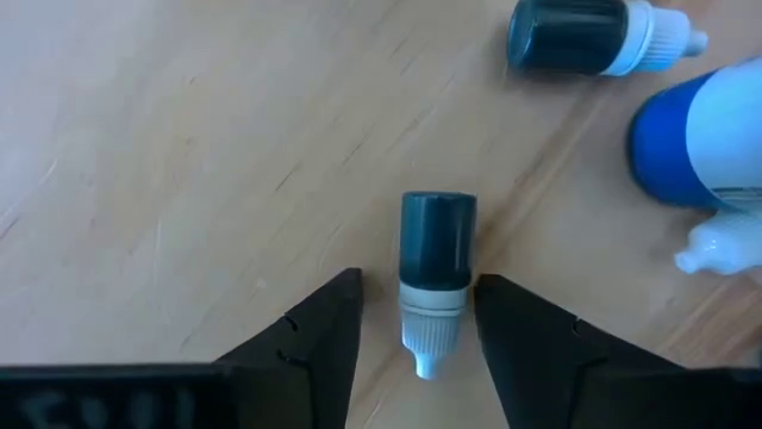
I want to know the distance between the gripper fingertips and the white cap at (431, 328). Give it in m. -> Roughly 0.018 m.
